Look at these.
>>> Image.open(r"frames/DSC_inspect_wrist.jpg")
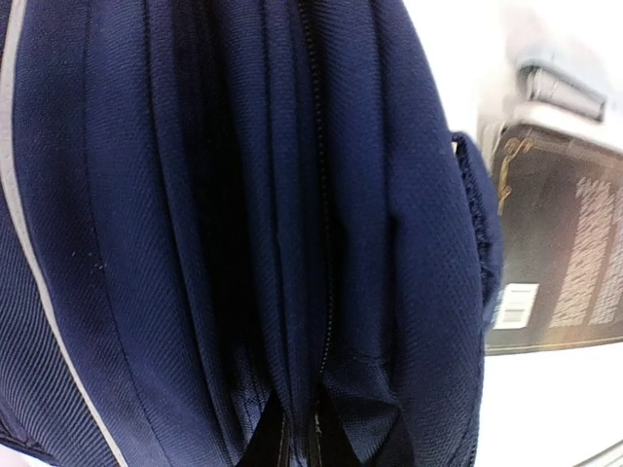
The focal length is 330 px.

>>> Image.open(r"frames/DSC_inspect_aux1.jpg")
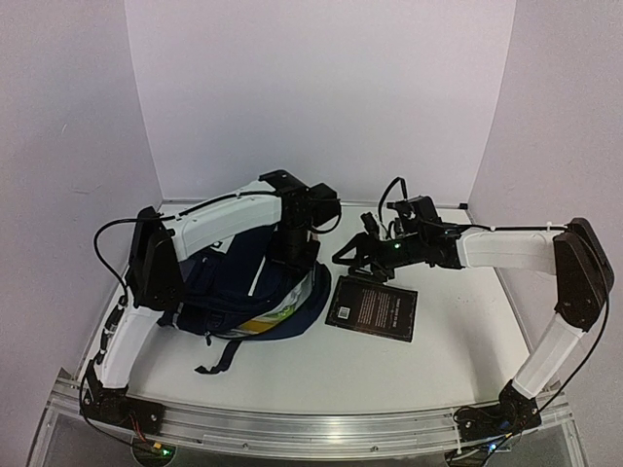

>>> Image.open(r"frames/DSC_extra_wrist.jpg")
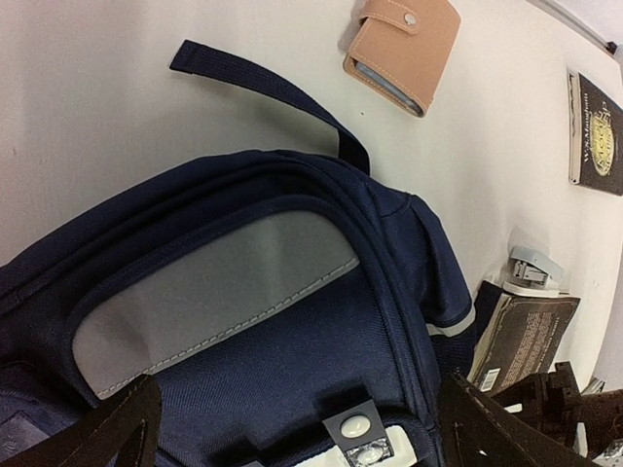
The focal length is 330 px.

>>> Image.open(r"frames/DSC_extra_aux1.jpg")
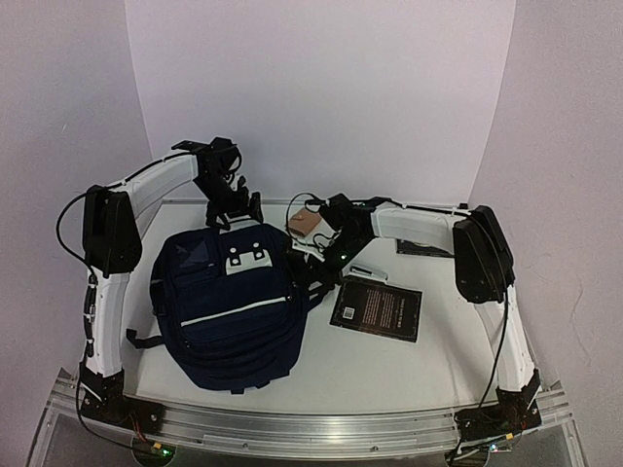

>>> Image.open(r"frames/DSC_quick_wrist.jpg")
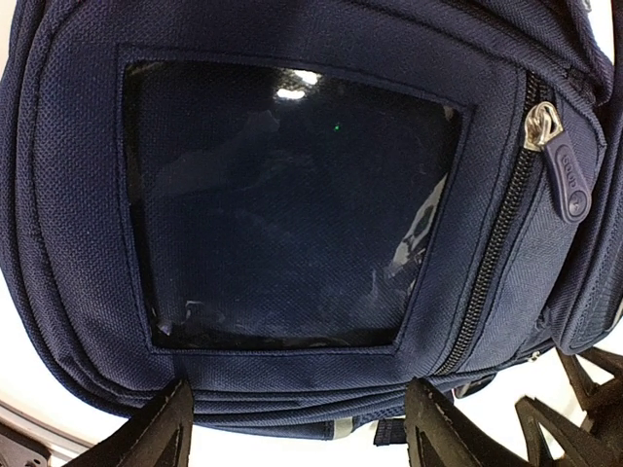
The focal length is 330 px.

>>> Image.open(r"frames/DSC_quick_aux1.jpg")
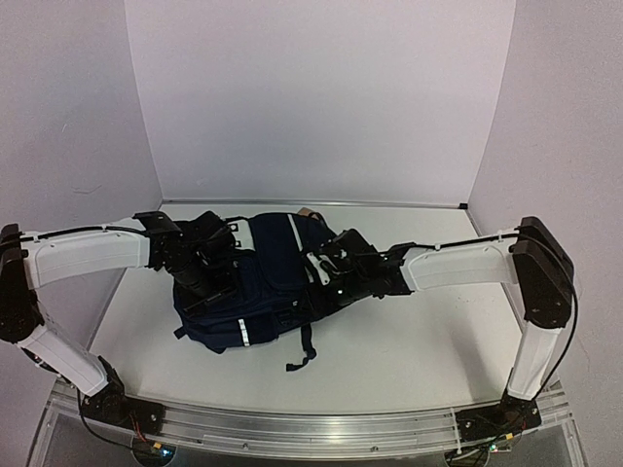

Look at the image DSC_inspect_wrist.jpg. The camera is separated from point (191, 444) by 0.080 m.
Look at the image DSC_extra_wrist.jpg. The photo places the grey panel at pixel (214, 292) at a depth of 0.120 m.
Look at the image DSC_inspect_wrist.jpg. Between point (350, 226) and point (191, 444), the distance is 0.078 m.
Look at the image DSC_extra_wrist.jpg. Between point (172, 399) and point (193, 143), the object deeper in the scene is point (193, 143).
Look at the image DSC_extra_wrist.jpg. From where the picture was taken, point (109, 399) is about 0.070 m away.
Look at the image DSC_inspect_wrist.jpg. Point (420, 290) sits 0.067 m from the camera.
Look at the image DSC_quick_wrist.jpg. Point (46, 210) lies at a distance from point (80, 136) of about 0.022 m.
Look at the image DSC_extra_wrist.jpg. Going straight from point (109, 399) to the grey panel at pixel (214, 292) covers 0.057 m.
